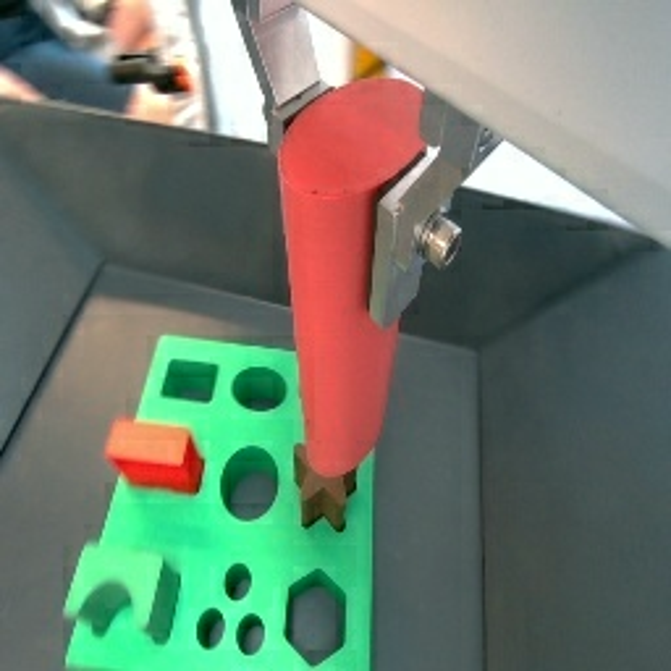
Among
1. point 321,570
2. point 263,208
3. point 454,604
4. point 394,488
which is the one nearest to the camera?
point 321,570

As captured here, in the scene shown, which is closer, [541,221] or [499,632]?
[499,632]

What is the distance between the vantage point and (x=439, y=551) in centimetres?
39.9

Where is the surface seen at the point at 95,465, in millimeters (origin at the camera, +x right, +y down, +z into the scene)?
(-241, 101, 421)

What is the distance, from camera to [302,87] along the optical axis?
14.7cm

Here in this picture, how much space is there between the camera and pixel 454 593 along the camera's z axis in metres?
0.383

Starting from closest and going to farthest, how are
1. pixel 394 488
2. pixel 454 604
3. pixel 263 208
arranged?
pixel 454 604 → pixel 394 488 → pixel 263 208

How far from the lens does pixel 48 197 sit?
1.640 feet

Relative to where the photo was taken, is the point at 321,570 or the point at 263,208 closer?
the point at 321,570

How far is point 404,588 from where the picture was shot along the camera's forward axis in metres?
0.383

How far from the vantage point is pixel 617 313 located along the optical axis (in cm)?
38.5

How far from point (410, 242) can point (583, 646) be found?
32.0 centimetres

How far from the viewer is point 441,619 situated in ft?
1.223

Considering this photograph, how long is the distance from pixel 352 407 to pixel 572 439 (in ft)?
0.944

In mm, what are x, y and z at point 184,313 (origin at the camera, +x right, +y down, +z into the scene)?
(-178, -21, 509)

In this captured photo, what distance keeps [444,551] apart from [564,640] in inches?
4.36

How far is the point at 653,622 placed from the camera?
28.4 centimetres

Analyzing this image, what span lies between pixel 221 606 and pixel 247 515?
84 millimetres

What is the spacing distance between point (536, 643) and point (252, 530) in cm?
24.4

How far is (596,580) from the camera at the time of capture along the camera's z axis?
0.317 metres

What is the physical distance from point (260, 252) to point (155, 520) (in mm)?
248

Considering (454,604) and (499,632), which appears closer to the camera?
(499,632)

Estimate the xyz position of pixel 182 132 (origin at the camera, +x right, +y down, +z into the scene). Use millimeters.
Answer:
(-156, -163, 435)
